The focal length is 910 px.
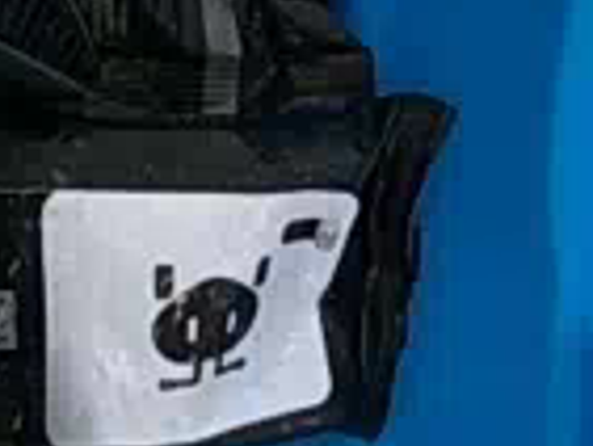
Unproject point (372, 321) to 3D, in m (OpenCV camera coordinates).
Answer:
(0.018, 0.023, 0.214)

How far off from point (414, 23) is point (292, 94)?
0.038 meters

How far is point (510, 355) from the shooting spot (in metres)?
0.197

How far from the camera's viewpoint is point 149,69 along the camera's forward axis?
7.78 inches

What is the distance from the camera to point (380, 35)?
23.2 centimetres

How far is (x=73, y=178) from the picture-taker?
18.3cm

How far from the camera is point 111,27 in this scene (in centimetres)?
19.3

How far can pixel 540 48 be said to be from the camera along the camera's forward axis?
0.618 ft

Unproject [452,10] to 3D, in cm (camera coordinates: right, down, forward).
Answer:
(3.6, -4.8, 21.1)

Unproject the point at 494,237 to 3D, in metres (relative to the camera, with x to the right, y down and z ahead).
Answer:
(0.044, 0.003, 0.200)

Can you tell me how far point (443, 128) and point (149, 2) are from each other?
6.8 centimetres

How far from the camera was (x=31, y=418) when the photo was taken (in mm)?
185

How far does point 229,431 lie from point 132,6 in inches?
3.59

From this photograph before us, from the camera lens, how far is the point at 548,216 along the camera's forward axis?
7.32 inches

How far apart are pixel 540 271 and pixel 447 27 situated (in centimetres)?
6.2

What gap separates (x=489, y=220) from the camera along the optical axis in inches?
7.94

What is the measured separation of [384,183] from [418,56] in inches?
1.42
